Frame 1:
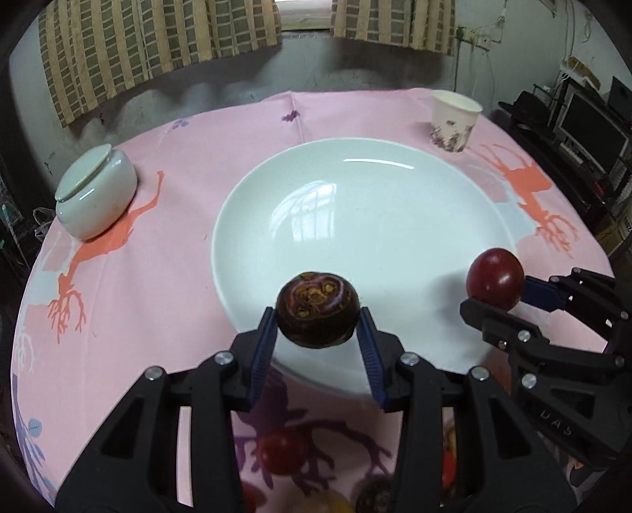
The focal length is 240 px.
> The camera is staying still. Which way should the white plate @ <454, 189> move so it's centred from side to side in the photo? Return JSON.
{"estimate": "left"}
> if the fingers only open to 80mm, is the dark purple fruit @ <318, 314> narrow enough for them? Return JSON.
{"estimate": true}
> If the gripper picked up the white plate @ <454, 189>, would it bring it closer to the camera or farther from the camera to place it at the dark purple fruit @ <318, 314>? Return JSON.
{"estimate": "closer"}
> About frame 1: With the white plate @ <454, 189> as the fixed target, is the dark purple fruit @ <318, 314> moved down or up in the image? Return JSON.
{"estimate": "up"}
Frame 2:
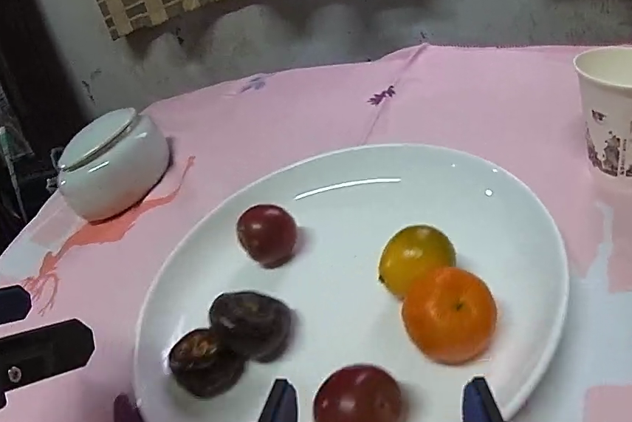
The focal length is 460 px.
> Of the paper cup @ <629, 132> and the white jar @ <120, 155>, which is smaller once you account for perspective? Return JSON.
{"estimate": "paper cup"}
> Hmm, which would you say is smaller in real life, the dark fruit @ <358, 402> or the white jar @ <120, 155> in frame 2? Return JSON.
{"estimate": "dark fruit"}
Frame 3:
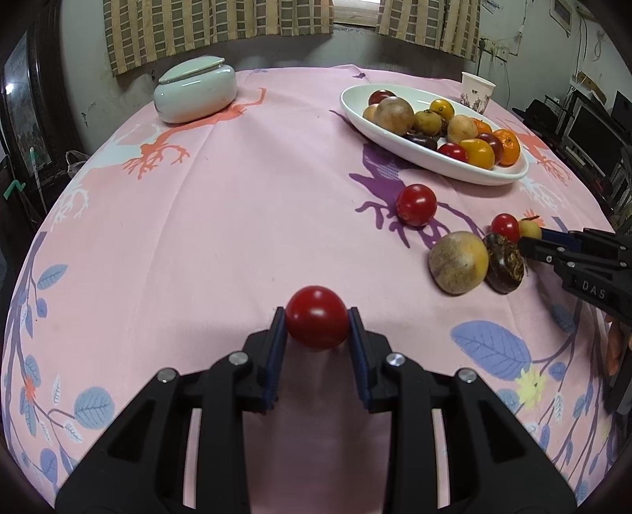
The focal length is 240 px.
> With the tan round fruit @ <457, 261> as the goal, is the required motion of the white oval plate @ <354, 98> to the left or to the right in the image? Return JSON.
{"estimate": "right"}
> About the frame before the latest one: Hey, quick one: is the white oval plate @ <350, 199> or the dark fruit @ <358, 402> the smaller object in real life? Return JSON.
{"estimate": "dark fruit"}
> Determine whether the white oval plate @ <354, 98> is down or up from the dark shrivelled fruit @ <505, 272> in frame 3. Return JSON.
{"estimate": "up"}
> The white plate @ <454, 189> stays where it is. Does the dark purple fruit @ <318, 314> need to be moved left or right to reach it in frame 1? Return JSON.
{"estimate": "right"}
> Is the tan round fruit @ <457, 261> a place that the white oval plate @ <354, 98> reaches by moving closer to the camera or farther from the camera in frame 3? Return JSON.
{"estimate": "closer"}
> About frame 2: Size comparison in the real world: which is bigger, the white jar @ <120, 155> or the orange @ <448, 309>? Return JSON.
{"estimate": "white jar"}
